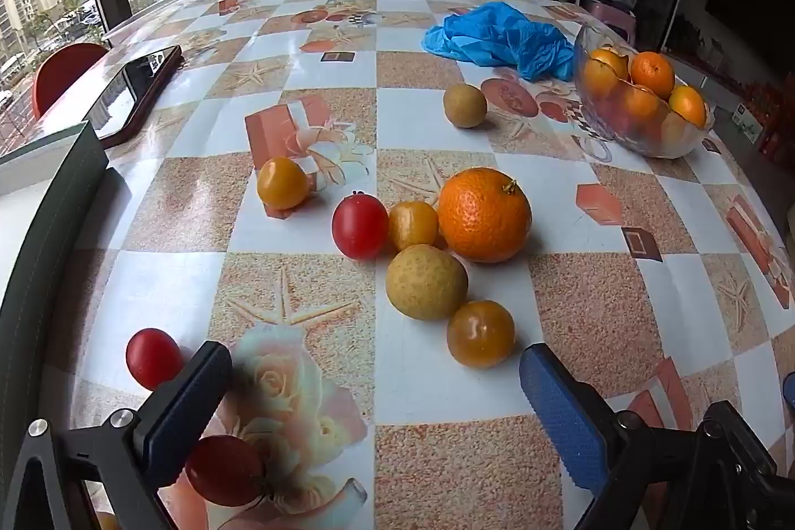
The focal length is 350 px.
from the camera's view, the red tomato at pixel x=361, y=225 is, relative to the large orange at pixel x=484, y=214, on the left.
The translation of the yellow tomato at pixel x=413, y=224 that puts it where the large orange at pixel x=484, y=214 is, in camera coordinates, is 23 mm right, 3 mm up and 14 mm back.
